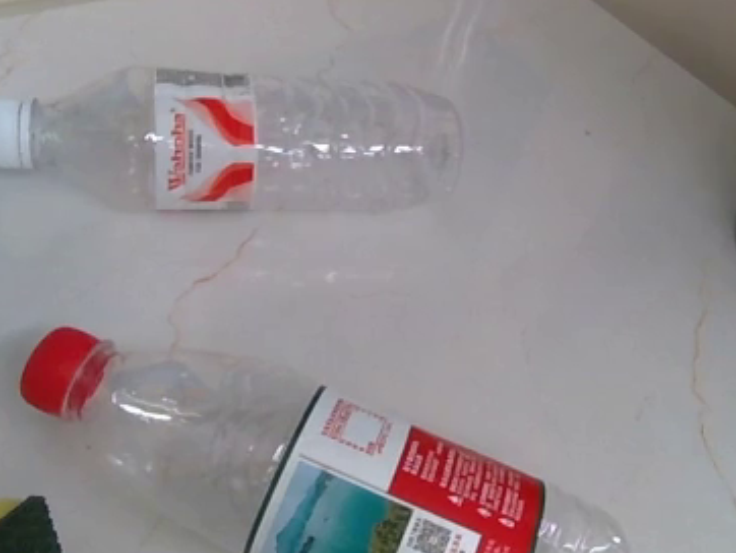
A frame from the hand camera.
closer one? the spot at pixel (251,220) / the spot at pixel (285,49)
spot at pixel (251,220)
What's the range from the camera to the spot at pixel (643,141), in mm?
548
What's the distance to the spot at pixel (397,425) from the camera position, in mm?
295
Where along the depth axis is the spot at pixel (17,287), counting from the camera, in mm?
366
Using depth, how far is the spot at pixel (27,228) from the spot at pixel (397,425), in mm?
209
In this picture, how far from the camera is the spot at pixel (23,194), in mm?
401
how far is the spot at pixel (23,194) from the spot at pixel (251,220) in real life
[mm]
109
What's the depth of the spot at pixel (27,228) in this frame, in mm?
388
